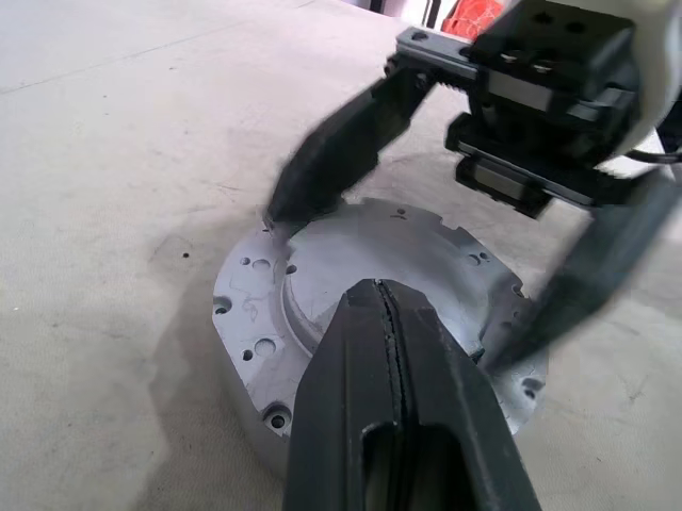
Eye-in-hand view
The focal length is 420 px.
Prompt: i need the depth for the round silver motor housing at pixel (246, 409)
[mm]
Response: 98

Prompt: Please tell me whether the spot at pixel (393, 287) or the spot at pixel (509, 171) is farther from the camera.
Response: spot at pixel (509, 171)

Prompt: Distance of the spot at pixel (173, 372) from the lens? [mm]
Response: 114

Prompt: How far is the spot at pixel (618, 52) from me, looking through this camera? [mm]
Response: 108

